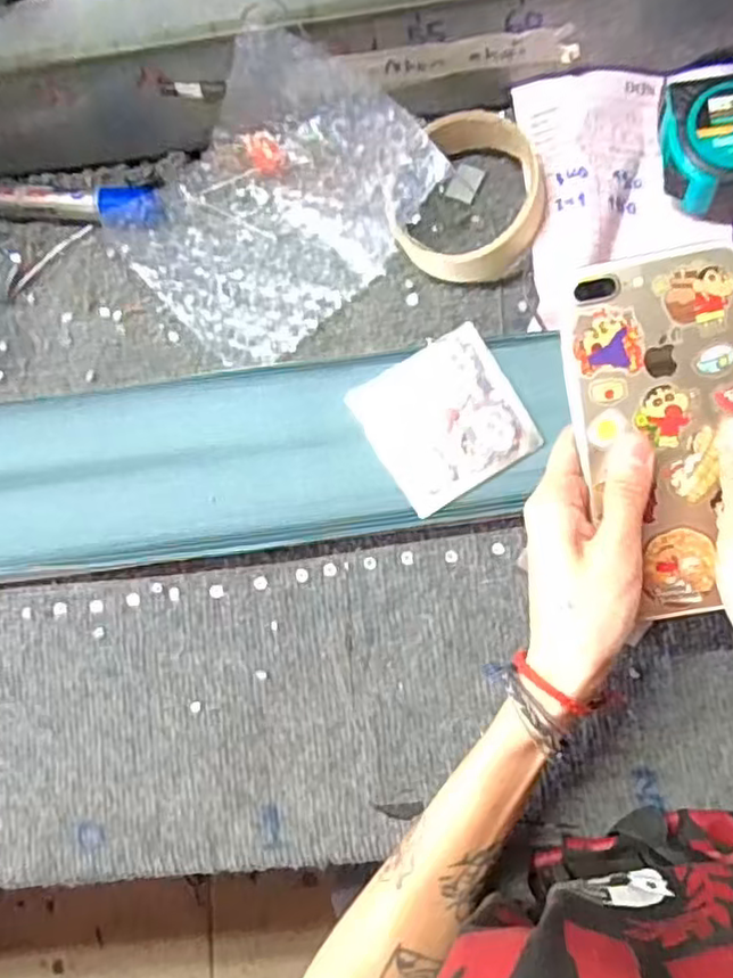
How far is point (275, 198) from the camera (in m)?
0.38
